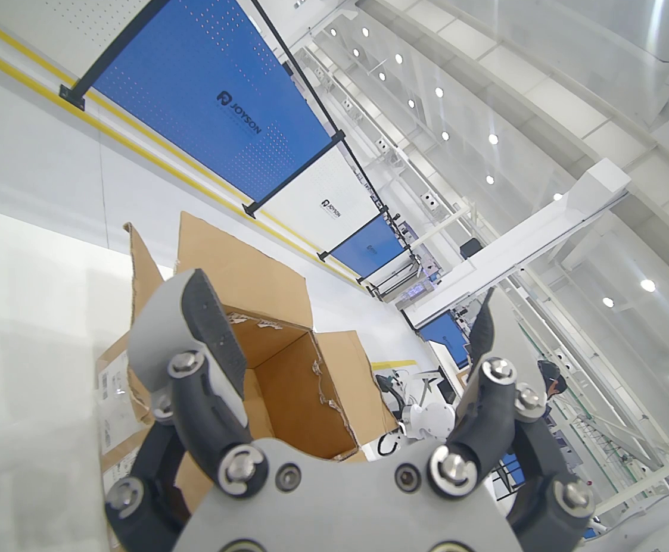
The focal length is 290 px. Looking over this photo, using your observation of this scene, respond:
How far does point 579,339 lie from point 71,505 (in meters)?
9.125

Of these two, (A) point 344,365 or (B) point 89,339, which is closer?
(B) point 89,339

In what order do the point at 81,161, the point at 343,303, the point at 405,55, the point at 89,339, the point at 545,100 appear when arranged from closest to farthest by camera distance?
the point at 89,339
the point at 81,161
the point at 343,303
the point at 545,100
the point at 405,55

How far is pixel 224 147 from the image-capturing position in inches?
87.50

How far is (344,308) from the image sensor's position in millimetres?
3712

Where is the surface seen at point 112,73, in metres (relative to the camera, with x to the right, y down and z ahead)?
(-1.280, -1.165, 1.597)

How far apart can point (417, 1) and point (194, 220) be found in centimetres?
1104.6

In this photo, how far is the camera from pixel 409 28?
798.6 cm

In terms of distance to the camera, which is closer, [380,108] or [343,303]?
[343,303]

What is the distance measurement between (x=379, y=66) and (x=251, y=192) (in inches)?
324.40

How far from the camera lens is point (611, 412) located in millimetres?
6040

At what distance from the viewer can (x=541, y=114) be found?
234.73 inches

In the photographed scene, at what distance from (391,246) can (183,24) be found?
355.7 cm

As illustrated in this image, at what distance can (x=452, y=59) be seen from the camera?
292.49 inches

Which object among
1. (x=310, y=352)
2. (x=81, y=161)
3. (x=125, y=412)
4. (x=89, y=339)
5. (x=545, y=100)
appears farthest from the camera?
(x=545, y=100)

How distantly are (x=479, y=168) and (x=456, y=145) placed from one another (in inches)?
39.31

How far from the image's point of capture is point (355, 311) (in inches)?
157.75

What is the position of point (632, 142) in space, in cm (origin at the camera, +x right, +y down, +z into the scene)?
(597.3, -269.6, 498.0)

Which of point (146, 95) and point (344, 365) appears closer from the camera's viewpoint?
point (344, 365)

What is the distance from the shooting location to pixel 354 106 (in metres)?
7.747

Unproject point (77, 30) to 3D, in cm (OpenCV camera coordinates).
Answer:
(-133.0, -126.3, 137.8)

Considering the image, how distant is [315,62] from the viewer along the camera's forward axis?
8.050 m

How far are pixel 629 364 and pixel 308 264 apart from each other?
807.2cm
